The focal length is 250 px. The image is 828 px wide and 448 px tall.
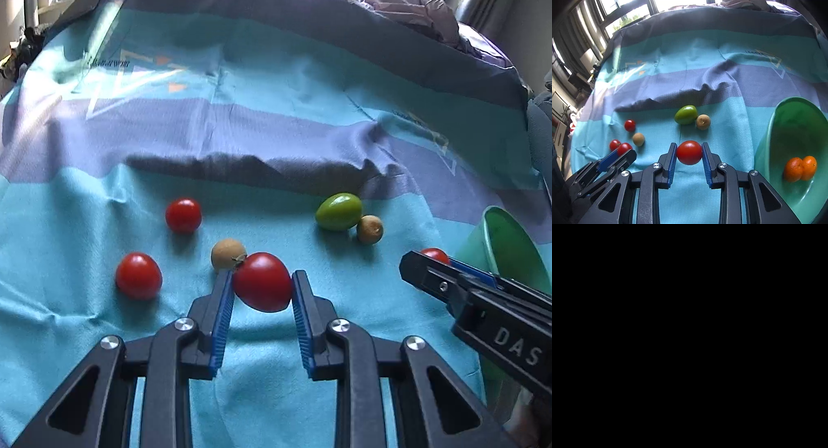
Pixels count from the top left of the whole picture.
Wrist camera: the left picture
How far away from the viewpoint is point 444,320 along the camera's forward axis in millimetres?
176

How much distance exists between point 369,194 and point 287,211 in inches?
3.59

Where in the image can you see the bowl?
[510,245]

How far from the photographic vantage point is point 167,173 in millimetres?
189

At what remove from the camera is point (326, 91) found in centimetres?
40.0

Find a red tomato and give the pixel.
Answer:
[262,282]

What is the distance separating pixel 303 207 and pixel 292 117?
0.160m

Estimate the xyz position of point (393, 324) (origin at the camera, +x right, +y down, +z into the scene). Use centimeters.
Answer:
(10.1, 8.6, 18.6)

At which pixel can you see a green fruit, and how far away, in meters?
[339,211], 0.213 meters

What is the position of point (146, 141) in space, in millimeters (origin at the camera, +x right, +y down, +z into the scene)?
(-135, -86, 228)

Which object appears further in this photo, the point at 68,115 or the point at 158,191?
the point at 68,115

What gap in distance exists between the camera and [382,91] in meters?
0.464

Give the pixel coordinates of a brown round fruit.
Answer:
(225, 254)

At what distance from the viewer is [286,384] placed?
142 mm

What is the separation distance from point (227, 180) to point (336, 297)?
0.432 ft

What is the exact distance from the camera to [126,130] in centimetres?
23.1

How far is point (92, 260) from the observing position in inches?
4.92

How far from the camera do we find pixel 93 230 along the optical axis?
5.28 inches

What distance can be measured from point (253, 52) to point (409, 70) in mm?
383

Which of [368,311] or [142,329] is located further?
[368,311]

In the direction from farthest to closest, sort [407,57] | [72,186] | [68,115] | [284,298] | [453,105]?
[453,105] > [407,57] > [68,115] > [72,186] > [284,298]
